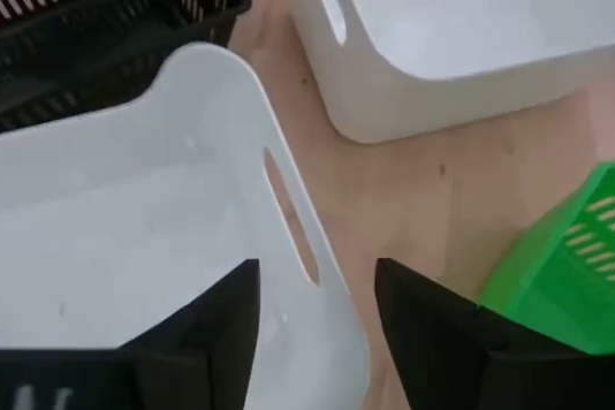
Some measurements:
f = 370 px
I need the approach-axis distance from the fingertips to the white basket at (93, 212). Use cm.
8.2 centimeters ahead.
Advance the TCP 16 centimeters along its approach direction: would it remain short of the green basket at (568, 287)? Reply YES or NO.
NO.
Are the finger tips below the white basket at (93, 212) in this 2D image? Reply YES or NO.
YES.
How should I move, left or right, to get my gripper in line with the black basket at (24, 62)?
Hmm, left.
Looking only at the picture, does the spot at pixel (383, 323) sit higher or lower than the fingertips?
The spot at pixel (383, 323) is lower in the picture.
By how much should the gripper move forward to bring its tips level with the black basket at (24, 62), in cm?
Still 13.6 centimeters.
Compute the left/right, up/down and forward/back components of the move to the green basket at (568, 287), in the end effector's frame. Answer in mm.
Measured from the fingertips in the gripper frame, the green basket at (568, 287) lies 149 millimeters right, 58 millimeters down and 81 millimeters forward.
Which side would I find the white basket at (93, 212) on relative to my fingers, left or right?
Left, I think.
